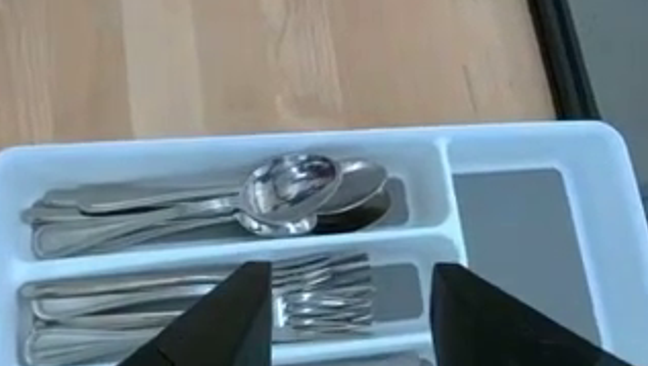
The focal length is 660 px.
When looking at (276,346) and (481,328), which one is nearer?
(481,328)

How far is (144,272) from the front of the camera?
0.373 meters

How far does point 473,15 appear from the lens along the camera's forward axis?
500 mm

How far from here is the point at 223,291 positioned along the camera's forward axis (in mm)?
91

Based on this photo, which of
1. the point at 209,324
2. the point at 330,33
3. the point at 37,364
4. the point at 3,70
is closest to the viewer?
the point at 209,324

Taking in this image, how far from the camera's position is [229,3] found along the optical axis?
45.6 cm

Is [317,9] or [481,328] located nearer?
[481,328]

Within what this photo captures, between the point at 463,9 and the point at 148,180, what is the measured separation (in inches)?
10.62

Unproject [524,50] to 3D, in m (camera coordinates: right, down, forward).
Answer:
(0.149, -0.100, 0.502)

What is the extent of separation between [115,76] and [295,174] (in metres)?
0.137

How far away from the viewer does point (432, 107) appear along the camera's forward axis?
471 millimetres

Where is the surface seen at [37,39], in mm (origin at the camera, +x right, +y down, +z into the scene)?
(-184, -92, 415)

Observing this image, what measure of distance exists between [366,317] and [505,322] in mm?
311

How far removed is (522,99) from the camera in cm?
49.0

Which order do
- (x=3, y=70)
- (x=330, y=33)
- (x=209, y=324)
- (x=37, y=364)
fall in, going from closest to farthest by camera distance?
(x=209, y=324) → (x=37, y=364) → (x=3, y=70) → (x=330, y=33)

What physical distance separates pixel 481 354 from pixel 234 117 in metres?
0.362

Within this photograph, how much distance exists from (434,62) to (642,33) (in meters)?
1.416

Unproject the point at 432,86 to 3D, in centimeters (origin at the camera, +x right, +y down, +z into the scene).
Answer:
(7.6, -6.8, 47.5)

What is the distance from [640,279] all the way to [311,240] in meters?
0.214

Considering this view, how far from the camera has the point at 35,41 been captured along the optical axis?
1.359 feet

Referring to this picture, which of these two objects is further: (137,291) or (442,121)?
(442,121)

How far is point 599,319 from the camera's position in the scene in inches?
17.65

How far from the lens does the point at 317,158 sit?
1.288 ft
